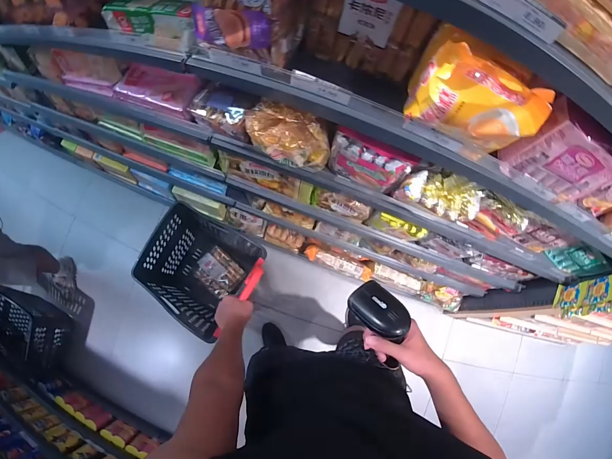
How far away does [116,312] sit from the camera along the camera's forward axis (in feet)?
5.089

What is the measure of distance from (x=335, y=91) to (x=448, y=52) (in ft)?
0.646

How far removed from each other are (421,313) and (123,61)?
5.739ft

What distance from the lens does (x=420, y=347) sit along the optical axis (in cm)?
45.2

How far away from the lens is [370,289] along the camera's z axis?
1.547 feet

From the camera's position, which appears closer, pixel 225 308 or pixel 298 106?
pixel 298 106

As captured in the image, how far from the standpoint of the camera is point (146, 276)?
1.217 meters

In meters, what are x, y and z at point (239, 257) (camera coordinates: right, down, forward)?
(-0.304, 0.127, 1.450)

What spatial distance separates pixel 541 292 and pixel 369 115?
3.233 ft

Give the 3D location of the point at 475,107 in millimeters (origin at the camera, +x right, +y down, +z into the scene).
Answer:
(208, -152, 337)

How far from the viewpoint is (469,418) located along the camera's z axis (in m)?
0.409

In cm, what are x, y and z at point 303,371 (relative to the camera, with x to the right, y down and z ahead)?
(-1.1, 30.9, 65.0)

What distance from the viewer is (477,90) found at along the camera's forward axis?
0.319 metres

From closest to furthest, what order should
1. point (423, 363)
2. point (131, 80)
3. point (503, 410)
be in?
point (423, 363) < point (131, 80) < point (503, 410)

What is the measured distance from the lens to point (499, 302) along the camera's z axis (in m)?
1.219

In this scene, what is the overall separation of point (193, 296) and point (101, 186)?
901 mm

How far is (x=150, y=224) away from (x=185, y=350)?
78.5cm

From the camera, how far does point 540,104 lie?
280 millimetres

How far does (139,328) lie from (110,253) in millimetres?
455

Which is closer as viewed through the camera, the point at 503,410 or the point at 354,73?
the point at 354,73

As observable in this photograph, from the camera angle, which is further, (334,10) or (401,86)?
(401,86)

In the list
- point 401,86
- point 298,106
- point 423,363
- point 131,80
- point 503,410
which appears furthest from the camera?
point 503,410

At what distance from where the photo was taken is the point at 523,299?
104.8 centimetres
